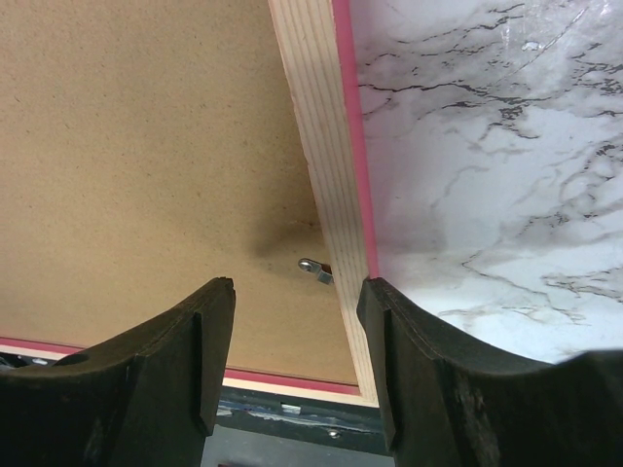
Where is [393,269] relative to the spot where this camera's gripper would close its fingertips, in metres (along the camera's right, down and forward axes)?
(0.040, -0.005, 0.016)

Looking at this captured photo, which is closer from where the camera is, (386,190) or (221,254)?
(386,190)

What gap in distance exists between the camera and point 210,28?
0.106 m

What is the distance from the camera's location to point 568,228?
0.131 meters

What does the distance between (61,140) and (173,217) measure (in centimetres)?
5.0

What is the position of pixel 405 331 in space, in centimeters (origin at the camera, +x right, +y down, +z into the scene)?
(2.1, 2.2, 8.9)

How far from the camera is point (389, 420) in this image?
0.104 metres

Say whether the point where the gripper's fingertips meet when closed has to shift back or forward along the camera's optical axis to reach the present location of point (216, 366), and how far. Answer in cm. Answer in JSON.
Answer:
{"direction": "back", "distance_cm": 2.8}

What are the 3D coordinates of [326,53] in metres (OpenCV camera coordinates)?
(0.003, -0.047, 0.098)

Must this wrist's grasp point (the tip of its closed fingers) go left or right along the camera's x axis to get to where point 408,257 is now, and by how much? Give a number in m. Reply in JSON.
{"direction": "right", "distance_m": 0.045}

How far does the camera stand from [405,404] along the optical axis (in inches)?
3.43

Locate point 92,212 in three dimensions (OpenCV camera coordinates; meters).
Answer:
(-0.099, -0.010, 0.169)

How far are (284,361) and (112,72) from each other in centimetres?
17.1

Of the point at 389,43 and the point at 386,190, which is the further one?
the point at 386,190

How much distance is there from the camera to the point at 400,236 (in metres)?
0.151

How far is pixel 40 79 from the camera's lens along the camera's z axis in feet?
0.421

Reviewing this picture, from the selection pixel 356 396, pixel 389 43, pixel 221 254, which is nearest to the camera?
pixel 389 43

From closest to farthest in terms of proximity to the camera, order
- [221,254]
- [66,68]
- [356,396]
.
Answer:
[66,68]
[221,254]
[356,396]

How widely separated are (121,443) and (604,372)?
0.070 m

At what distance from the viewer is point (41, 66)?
125 millimetres

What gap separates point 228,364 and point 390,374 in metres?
0.166

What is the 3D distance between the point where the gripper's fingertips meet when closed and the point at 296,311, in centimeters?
4.4

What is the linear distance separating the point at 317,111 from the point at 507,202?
0.072 metres

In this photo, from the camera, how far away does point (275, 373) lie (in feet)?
0.782

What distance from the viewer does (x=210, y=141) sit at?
131 millimetres

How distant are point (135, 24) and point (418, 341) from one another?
0.115 metres

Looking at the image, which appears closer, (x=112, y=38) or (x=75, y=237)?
(x=112, y=38)
